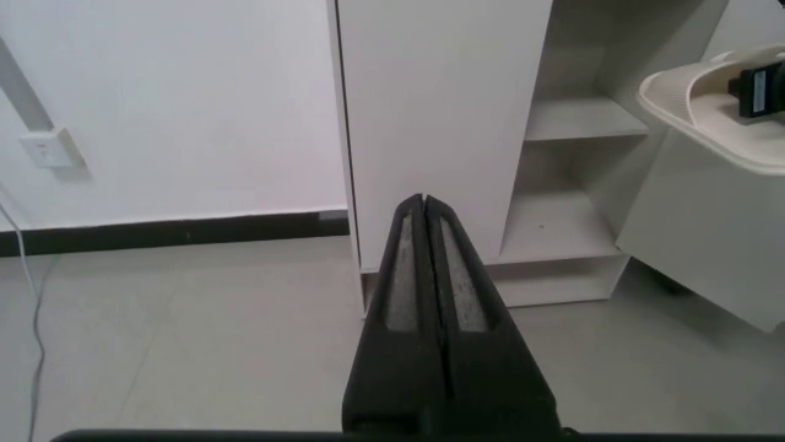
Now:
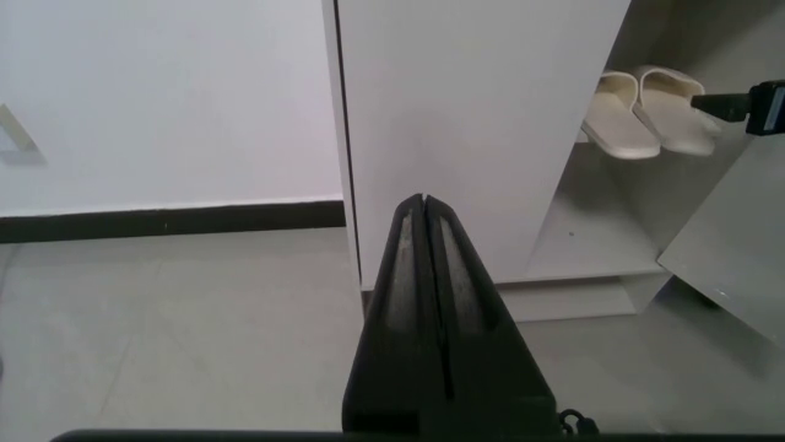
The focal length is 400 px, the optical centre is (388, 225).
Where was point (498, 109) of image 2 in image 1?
[462, 108]
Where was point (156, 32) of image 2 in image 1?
[194, 68]
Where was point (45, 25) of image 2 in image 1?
[109, 64]
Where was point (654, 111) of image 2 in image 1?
[592, 115]
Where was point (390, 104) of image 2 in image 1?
[381, 105]
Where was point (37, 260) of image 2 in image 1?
[74, 268]
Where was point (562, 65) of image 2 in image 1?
[505, 73]
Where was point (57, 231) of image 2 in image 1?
[93, 242]
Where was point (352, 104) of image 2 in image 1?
[353, 106]
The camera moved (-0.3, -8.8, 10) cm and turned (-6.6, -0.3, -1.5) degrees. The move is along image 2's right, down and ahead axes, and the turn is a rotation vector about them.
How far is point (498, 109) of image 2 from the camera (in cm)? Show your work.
Match in image 1: (462, 108)
Lens distortion: small
Corrected for the turn = (462, 108) rotated by (6.6, 0.3, 1.5) degrees = (471, 58)
Parallax in y = 58 - 109 = -51 px
Pixels from centre = 58 - 225 = -167 px
Depth = (focal length * move down - pixels from centre * move ahead) / parallax = (400 * (-8.8) - (-167) * 10) / (-51) = (-3520 - (-1670)) / (-51) = -1850 / (-51) = 36.3 cm
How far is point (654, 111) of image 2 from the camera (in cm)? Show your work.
Match in image 1: (592, 115)
Lens distortion: small
Corrected for the turn = (592, 115) rotated by (6.6, 0.3, 1.5) degrees = (606, 69)
Parallax in x = 606 - 654 = -48 px
Pixels from centre = 606 - 388 = 218 px
Depth = (focal length * move right - pixels from centre * move ahead) / parallax = (400 * (-0.3) - 218 * 10) / (-48) = (-120 - 2180) / (-48) = -2300 / (-48) = 47.9 cm
